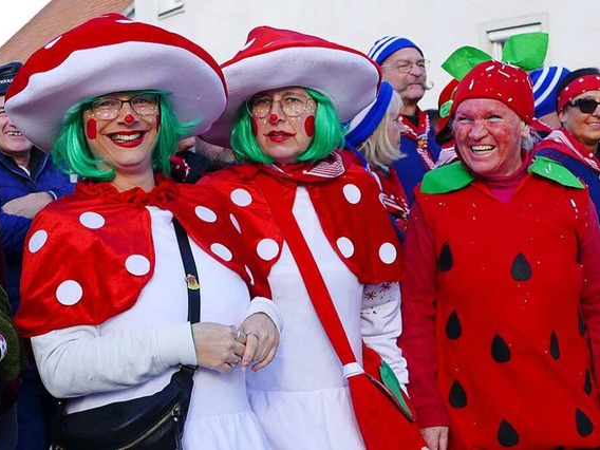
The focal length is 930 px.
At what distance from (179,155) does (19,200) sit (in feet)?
3.24

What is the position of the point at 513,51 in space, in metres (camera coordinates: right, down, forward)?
(0.89, -0.72, 3.87)

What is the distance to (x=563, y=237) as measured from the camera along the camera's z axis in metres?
3.30

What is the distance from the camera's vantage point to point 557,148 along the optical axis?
4.54 m

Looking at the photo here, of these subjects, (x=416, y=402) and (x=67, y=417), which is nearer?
(x=67, y=417)

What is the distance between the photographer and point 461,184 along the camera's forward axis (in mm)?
3380

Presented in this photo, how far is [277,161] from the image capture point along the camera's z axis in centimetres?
330

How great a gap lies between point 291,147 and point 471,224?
70cm

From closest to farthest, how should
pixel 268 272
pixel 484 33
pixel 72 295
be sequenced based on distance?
pixel 72 295 < pixel 268 272 < pixel 484 33

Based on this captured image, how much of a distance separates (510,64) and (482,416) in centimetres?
134

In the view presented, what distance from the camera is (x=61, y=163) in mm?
2925

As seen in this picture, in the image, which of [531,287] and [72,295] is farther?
[531,287]

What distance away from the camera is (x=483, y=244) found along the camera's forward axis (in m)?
3.27

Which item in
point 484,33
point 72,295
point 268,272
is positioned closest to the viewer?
point 72,295

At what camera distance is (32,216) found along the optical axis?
380 centimetres

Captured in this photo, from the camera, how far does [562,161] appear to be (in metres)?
4.52

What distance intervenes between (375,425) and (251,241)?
734 millimetres

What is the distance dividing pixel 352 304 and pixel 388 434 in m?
0.46

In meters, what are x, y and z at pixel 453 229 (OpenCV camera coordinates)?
(0.55, 0.02, 3.31)

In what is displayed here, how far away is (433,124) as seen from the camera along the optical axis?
6.41 metres

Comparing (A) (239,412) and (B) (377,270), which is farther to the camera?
(B) (377,270)

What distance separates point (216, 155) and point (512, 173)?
1.49 meters

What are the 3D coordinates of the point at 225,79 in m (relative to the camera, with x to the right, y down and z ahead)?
(-0.25, -0.50, 3.19)
